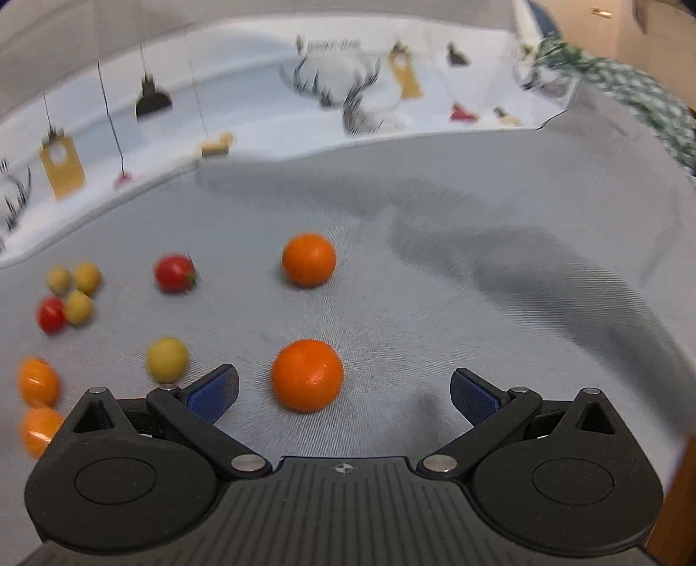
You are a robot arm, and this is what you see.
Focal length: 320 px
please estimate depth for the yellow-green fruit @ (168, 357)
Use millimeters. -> ~163 millimeters
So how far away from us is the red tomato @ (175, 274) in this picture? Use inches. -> ~8.5 inches
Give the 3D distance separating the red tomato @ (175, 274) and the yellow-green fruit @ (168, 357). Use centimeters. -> ~7.6 centimeters
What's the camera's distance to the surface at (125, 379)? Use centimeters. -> ~16.5 centimeters
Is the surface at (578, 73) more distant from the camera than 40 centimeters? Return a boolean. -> true
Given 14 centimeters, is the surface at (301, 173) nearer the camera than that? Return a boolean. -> false
